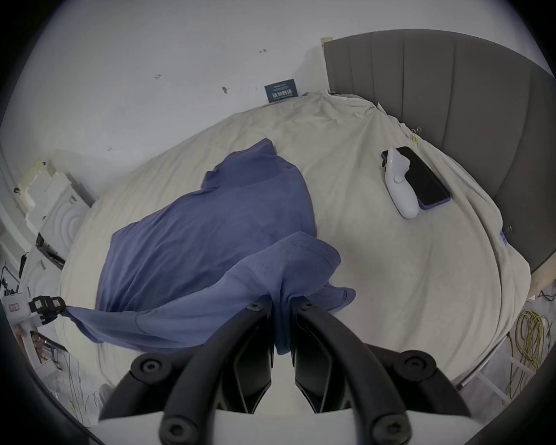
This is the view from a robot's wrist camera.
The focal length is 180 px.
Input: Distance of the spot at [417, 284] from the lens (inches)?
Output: About 6.7 in.
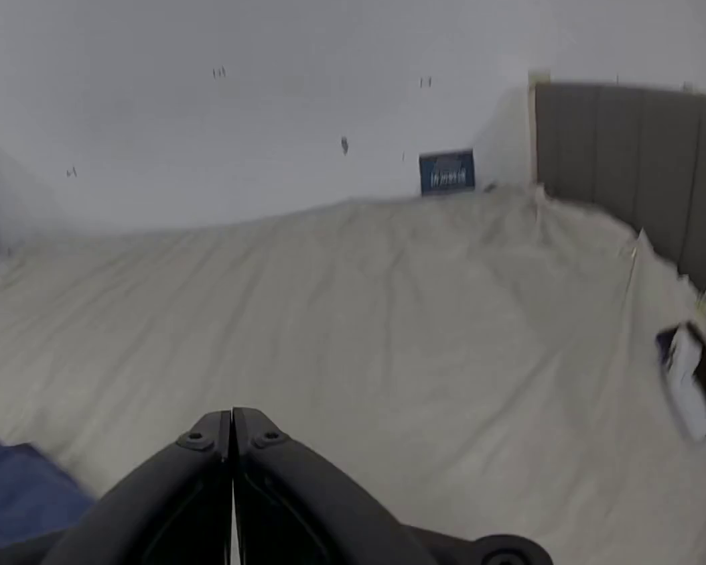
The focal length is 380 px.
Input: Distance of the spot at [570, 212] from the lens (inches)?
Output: About 30.7 in.
